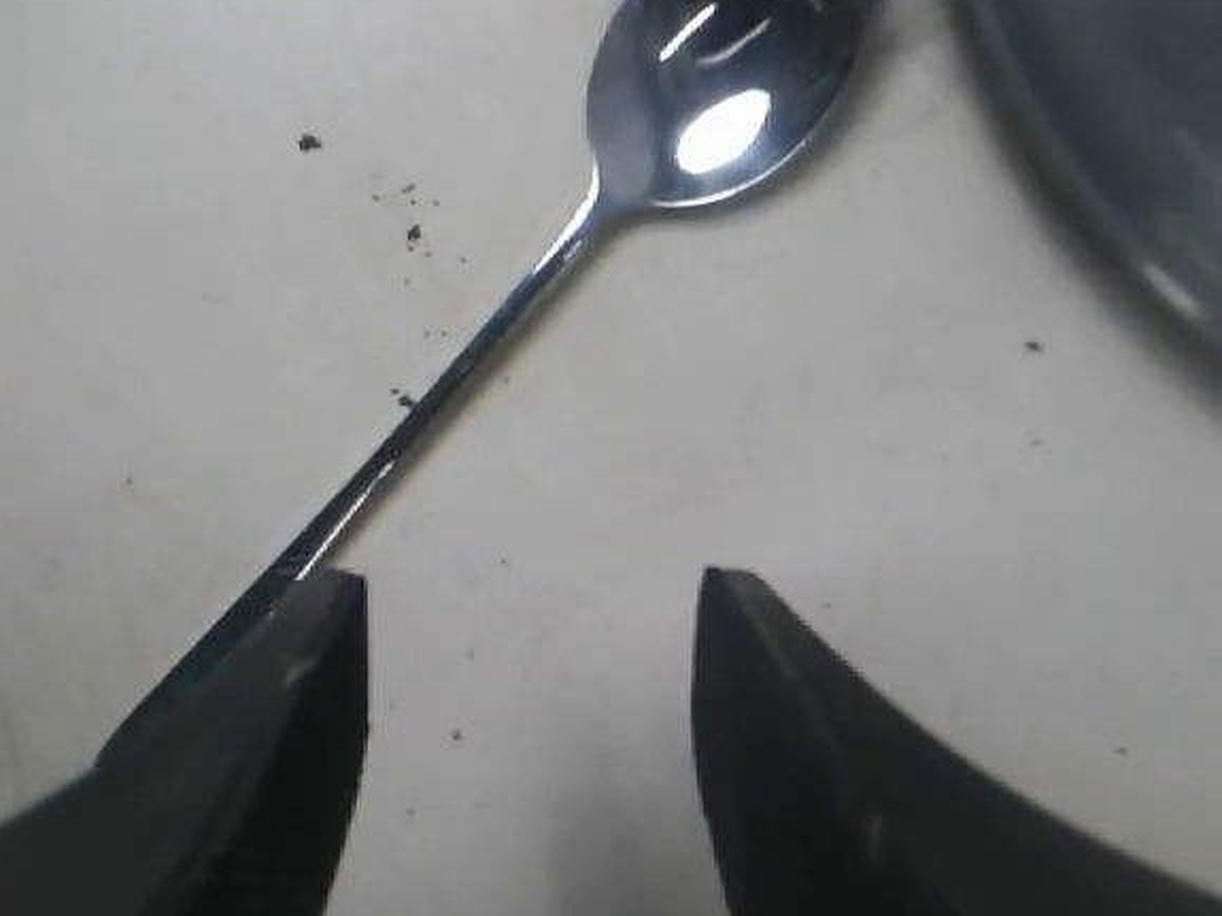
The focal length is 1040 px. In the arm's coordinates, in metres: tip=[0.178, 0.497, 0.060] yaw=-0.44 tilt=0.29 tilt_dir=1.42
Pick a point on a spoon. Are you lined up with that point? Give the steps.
Spoon: pixel (713, 92)
Going straight down, the gripper lands at: (560, 517)
Offset right in the picture ≈ 0.025 m
Offset up in the picture ≈ 0.075 m
Picture right, in the arm's axes = (cos(yaw), sin(yaw)) = (cos(-0.44), sin(-0.44)) = (0.905, -0.426)
Picture up, in the arm's axes = (-sin(yaw), cos(yaw)) = (0.426, 0.905)
Move = offset right × picture right + offset up × picture up = 0.025 × (0.905, -0.426) + 0.075 × (0.426, 0.905) = (0.055, 0.057) m
Target = tip + move = (0.178, 0.497) + (0.055, 0.057) = (0.233, 0.554) m
Length of the move = √(0.055² + 0.057²) = 0.079 m
Lined up (within 0.02 m)? 0.079 ≥ 0.02, so no
